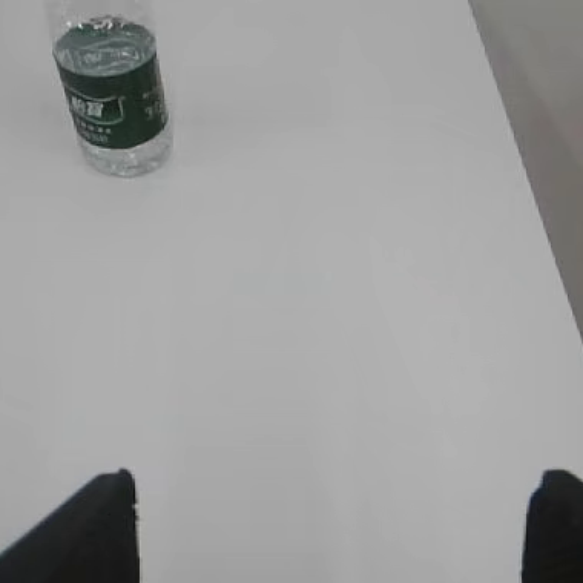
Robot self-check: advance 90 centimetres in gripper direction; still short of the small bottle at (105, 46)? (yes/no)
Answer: No.
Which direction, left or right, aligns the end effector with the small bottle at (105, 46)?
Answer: left
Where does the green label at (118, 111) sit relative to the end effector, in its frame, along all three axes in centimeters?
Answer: left: 11.5, up: 1.2 and forward: 36.0
